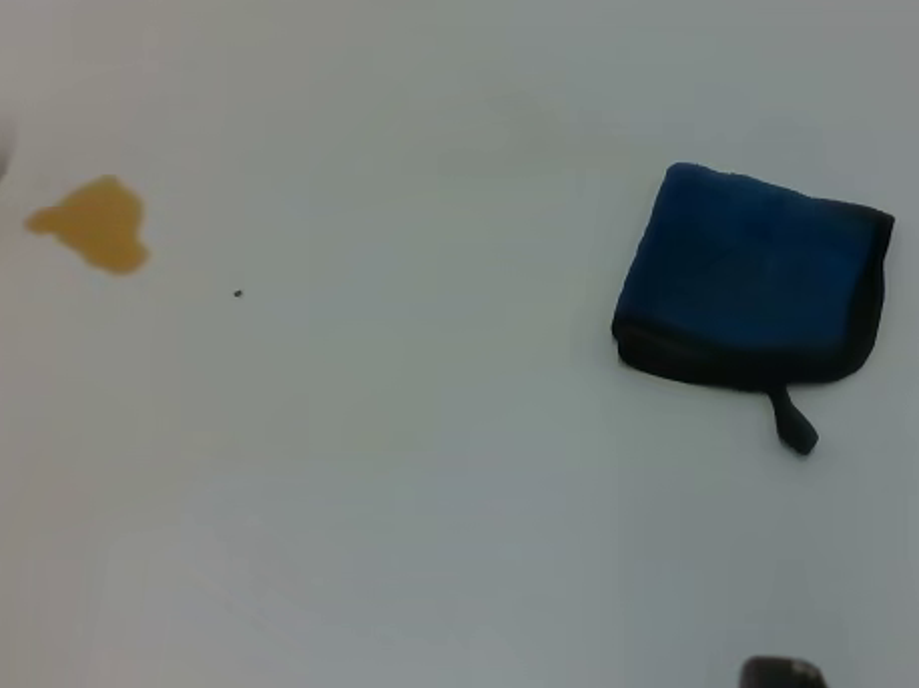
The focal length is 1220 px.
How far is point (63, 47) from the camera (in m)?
0.67
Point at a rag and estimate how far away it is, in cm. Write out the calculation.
Pixel: (757, 299)
Endpoints: (635, 256), (874, 346)
Apparent size = sqrt((874 - 635)**2 + (346 - 256)**2) = 255 px
True size ~ 11.7 cm
Depth = focal length * true size / apparent size = 1220 * 11.7 / 255 = 56.0 cm
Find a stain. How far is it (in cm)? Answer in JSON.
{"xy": [89, 223], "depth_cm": 60.8}
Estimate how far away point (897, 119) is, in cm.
64.4
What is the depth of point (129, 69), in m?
0.66
